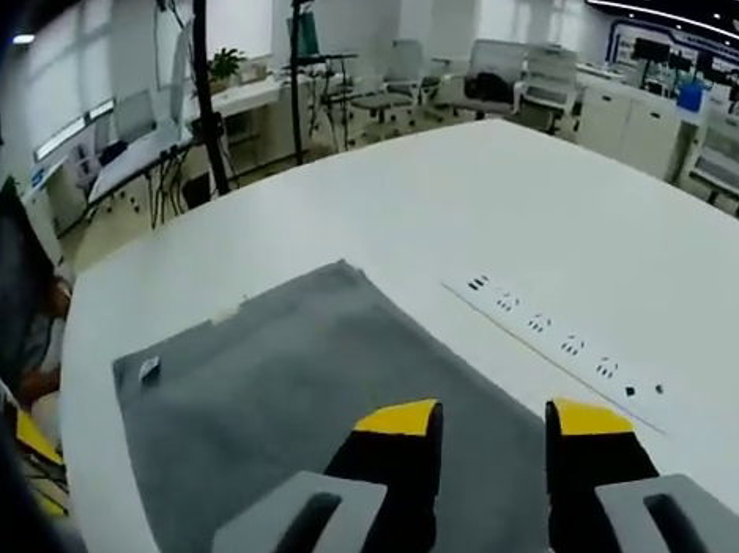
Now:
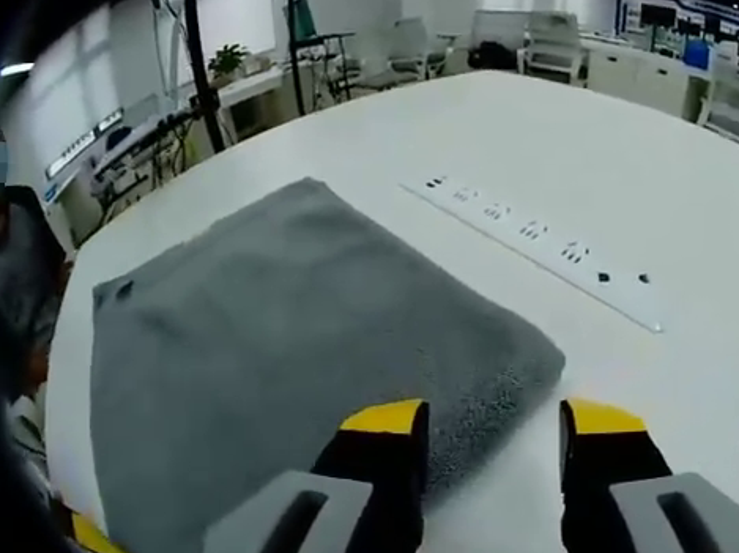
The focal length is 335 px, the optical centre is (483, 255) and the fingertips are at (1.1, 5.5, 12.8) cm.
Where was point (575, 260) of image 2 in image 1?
[608, 376]
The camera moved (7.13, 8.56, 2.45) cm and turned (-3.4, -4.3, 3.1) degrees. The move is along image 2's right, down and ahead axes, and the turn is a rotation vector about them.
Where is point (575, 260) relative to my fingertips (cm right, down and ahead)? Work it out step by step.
In image 1: (608, 376)
Lens distortion: too large to triangulate
Depth ≈ 26.0 cm
Right of the camera ≈ 7.4 cm
Down from the camera ≈ 0.4 cm
Offset = (right, down, depth) - fingertips = (7.4, 0.4, 26.0) - (1.1, 5.5, 12.8) = (6.3, -5.1, 13.2) cm
Would the fingertips close on that exact spot? no
